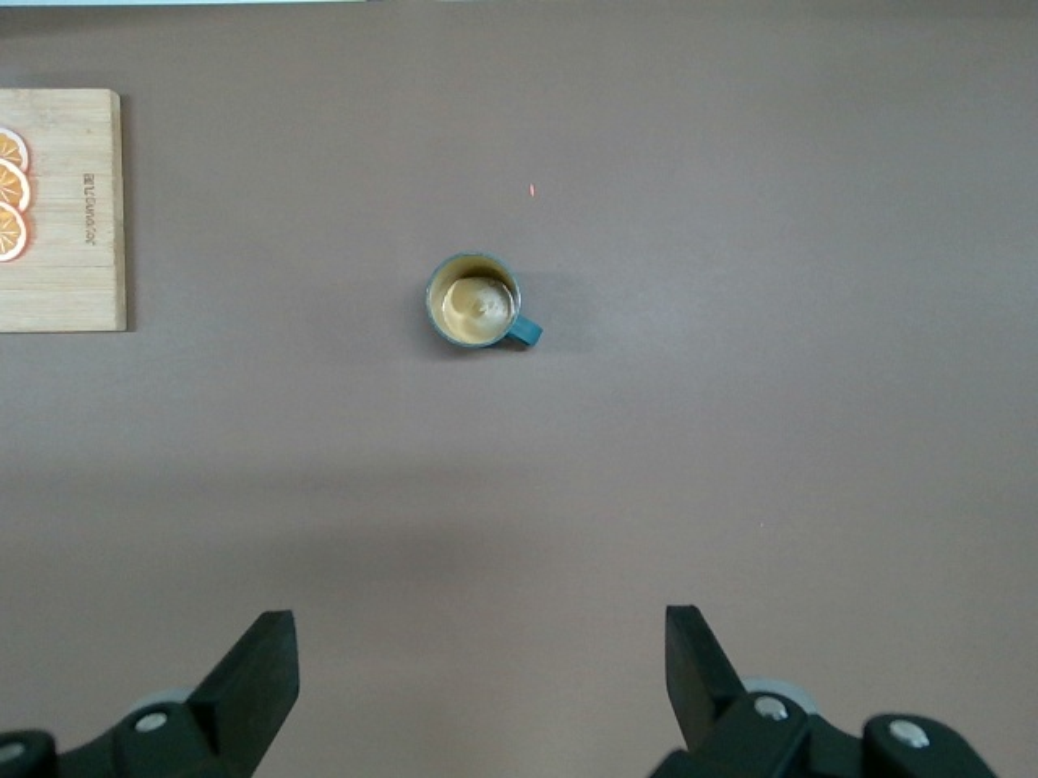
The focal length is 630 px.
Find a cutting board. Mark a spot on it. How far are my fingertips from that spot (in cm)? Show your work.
Where the fingertips would meet: at (481, 619), depth ≈ 16.4 cm
Cutting board: at (62, 268), depth ≈ 62.0 cm
Forward = object depth - fingertip depth = 62.0 - 16.4 = 45.6 cm
Right of the fingertips ≈ -44.9 cm
Down from the fingertips ≈ -18.3 cm
Straight-line distance = sqrt(forward^2 + right^2 + down^2) = sqrt(45.6^2 + (-44.9)^2 + (-18.3)^2) = 66.6 cm
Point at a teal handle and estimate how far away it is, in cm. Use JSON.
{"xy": [524, 331], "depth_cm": 61.4}
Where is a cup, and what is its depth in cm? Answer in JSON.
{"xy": [474, 299], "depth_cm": 63.5}
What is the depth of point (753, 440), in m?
0.641
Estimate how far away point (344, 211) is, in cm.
63.5
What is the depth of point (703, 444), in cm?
64.1
